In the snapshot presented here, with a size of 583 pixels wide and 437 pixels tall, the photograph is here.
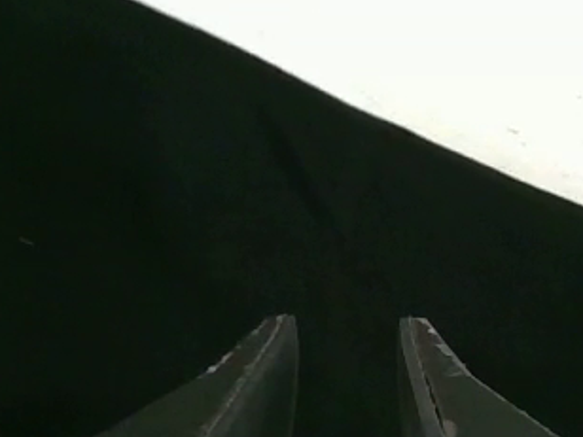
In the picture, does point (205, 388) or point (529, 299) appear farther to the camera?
point (529, 299)

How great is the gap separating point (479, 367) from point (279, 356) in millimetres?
181

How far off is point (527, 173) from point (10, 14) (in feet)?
0.73

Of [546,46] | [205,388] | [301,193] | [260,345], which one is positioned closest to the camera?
[205,388]

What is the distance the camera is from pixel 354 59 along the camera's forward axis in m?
0.28

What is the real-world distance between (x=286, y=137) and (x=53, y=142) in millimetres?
77

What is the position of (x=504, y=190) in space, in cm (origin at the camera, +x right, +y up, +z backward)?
(9.1, 1.2, -30.8)

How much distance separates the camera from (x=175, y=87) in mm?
232

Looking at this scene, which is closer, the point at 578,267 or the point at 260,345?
the point at 260,345

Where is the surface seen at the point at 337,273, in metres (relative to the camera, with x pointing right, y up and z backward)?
(0.017, -0.019, -0.259)

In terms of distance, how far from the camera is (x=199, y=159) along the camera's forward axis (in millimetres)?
232

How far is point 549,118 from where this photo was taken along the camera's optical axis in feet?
1.13

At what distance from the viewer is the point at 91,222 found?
8.23 inches

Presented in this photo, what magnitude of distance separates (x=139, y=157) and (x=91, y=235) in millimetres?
27

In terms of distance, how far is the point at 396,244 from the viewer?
0.27 meters

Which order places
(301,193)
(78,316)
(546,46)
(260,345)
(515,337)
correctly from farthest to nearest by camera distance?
1. (546,46)
2. (515,337)
3. (301,193)
4. (78,316)
5. (260,345)

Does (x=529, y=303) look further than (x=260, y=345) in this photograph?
Yes

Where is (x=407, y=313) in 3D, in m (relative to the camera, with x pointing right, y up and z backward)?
(0.044, -0.036, -0.275)

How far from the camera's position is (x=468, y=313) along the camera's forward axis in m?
0.29

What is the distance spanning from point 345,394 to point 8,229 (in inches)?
4.85

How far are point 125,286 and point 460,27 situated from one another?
18.6 centimetres

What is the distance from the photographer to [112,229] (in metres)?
0.21

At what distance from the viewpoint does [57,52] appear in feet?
0.70
